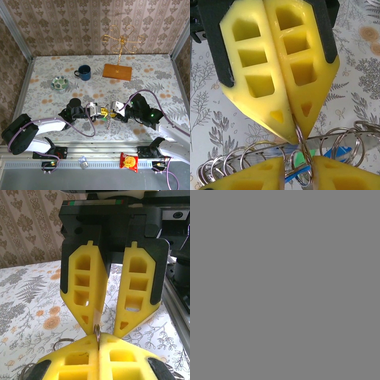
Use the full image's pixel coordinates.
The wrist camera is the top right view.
The distance between the camera and pixel <272, 18> comes out to 8.1cm.
Pixel <324, 73> and pixel <371, 15> are 38.7cm apart.
Pixel <285, 76> has a depth from the camera of 8.2cm.
Pixel <290, 92> appears at a camera distance of 8.2cm.
